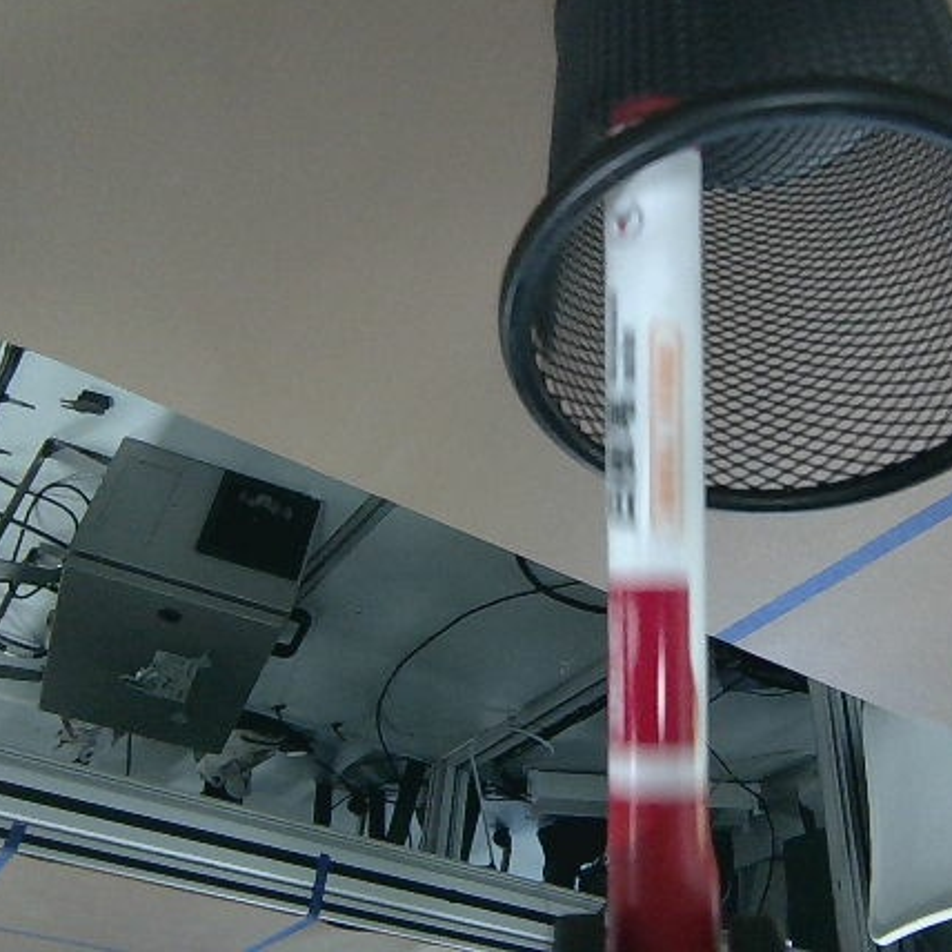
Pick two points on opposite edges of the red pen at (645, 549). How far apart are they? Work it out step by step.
True size ≈ 1.2 cm
Edge pixels: (609, 549), (704, 549)
Size in pixels = 704 - 609 = 95 px
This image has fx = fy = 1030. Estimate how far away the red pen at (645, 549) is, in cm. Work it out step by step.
Distance from the camera = focal length × true size / size in pixels = 1030 × 1.2 / 95 = 13.0 cm
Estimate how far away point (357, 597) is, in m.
1.870
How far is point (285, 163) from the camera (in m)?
0.268
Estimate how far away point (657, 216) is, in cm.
14.0
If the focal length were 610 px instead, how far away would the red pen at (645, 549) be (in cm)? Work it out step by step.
Distance from the camera = focal length × true size / size in pixels = 610 × 1.2 / 95 = 7.7 cm
